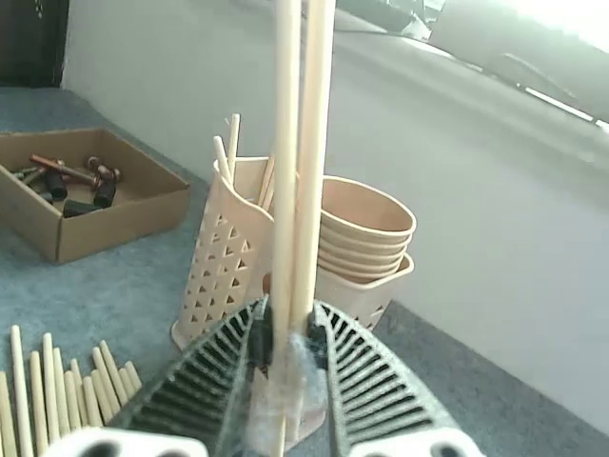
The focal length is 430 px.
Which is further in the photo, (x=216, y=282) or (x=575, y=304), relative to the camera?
(x=575, y=304)

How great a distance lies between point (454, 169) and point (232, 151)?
0.263m

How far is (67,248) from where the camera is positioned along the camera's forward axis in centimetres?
38.1

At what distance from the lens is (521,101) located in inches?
15.41

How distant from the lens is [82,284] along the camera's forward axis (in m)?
0.377

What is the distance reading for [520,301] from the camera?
0.472 m

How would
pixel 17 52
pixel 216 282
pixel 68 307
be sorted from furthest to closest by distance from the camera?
1. pixel 17 52
2. pixel 68 307
3. pixel 216 282

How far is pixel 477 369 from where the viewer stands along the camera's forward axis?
1.560 feet

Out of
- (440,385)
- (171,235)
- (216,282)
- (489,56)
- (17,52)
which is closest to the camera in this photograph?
(216,282)

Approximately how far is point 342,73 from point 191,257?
0.883 feet

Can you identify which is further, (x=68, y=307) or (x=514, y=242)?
(x=514, y=242)

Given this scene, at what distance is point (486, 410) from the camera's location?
0.425 meters

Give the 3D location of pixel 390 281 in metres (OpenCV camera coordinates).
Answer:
(0.045, 0.031, 0.255)

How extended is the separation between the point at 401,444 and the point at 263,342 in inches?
1.87

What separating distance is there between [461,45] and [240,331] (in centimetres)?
39.3

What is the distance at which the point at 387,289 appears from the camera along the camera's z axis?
0.858ft

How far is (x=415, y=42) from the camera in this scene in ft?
1.384

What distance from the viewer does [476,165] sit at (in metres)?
0.456

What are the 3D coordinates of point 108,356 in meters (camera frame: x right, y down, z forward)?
(-0.154, 0.094, 0.318)

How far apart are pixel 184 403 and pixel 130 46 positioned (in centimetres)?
67.0

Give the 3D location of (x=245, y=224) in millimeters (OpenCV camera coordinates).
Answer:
(-46, -3, 279)

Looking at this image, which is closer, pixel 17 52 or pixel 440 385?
pixel 440 385

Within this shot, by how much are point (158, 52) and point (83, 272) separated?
0.364 m
